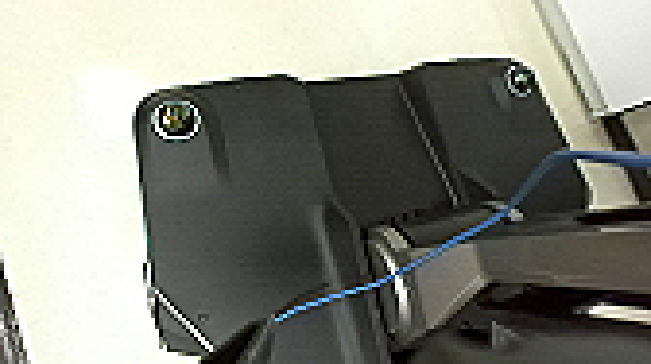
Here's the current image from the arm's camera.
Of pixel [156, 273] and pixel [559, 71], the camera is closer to pixel [156, 273].
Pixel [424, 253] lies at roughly 342 mm from the camera.
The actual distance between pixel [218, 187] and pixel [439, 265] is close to 263 mm.
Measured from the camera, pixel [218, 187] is 422 mm away.
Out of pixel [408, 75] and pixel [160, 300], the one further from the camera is pixel [408, 75].
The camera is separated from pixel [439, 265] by 316 mm.
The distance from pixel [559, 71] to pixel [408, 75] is 715 mm.
